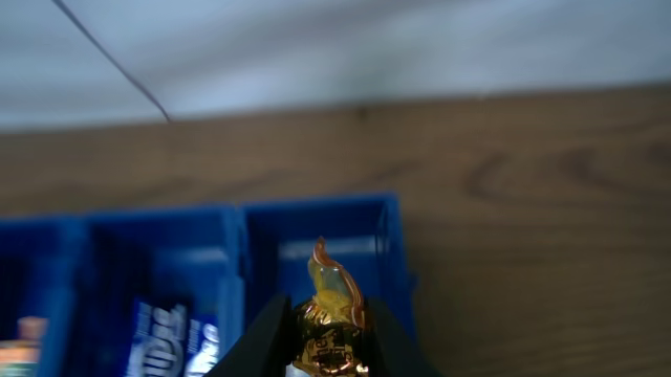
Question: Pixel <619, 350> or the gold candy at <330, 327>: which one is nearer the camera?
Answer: the gold candy at <330, 327>

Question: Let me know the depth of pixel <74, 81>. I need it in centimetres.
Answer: about 25.5 centimetres

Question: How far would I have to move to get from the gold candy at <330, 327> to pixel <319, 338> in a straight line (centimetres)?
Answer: about 0.4 centimetres

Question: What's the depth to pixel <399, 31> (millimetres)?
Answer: about 227 millimetres

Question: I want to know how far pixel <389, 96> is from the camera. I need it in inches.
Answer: about 12.5 inches

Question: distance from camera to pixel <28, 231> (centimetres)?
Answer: about 21.9 centimetres

